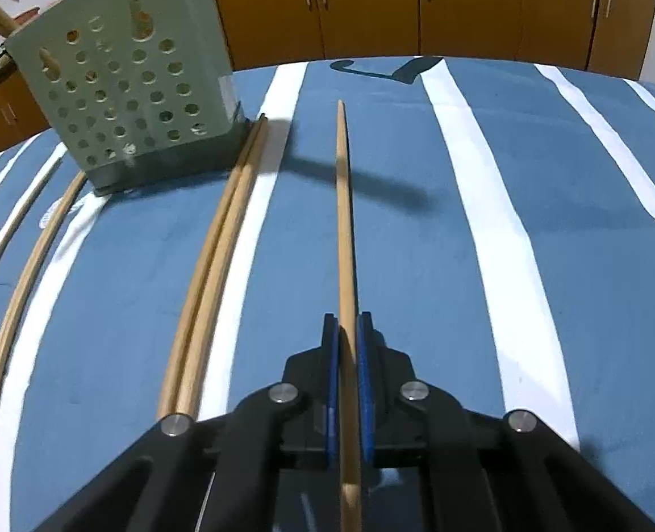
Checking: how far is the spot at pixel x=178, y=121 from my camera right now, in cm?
18.1 cm
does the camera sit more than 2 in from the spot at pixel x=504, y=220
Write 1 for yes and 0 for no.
1
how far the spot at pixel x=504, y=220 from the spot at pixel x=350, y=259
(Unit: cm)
8.0 cm
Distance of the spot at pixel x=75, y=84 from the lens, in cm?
14.5 cm
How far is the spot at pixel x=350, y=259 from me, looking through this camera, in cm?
15.0 cm
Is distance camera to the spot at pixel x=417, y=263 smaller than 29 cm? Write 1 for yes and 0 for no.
1
